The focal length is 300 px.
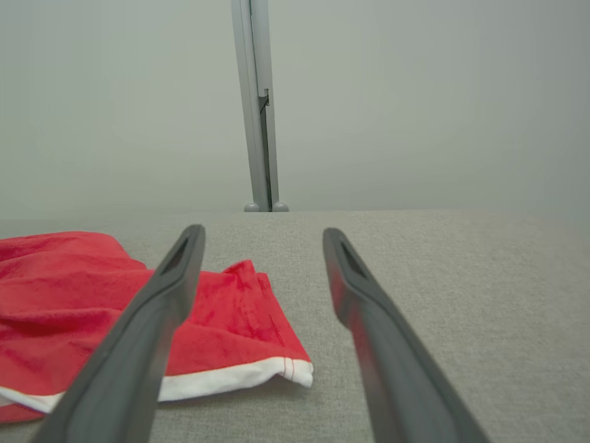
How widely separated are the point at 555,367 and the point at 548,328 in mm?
38

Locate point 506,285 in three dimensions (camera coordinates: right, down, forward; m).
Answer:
(0.183, 0.056, 0.274)

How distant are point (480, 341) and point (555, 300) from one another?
92 mm

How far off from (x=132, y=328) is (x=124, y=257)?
0.264 m

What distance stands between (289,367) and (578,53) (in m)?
0.727

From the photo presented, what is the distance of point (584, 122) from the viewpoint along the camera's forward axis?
1.944 ft

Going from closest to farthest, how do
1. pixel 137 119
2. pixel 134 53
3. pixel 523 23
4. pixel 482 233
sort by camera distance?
pixel 482 233 < pixel 523 23 < pixel 134 53 < pixel 137 119

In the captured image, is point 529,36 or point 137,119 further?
point 137,119

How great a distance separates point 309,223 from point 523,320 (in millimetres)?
228

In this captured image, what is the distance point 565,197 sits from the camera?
2.189ft

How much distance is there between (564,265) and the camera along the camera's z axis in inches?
11.77

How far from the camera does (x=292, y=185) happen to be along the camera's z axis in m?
0.694

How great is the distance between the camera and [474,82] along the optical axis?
572mm

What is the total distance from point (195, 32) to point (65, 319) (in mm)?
562

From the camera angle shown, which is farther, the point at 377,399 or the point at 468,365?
the point at 468,365

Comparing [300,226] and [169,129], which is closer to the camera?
[300,226]

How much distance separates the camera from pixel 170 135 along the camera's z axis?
2.124ft

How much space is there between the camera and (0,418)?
0.155m

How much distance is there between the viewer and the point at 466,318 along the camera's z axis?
0.789 feet

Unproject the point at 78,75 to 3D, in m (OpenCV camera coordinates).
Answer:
(-0.467, -0.315, 0.591)

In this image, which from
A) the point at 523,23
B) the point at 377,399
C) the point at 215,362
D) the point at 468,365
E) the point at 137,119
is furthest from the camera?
the point at 137,119

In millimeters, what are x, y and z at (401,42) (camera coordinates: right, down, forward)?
(189, -321, 547)

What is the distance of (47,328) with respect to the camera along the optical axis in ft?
0.644
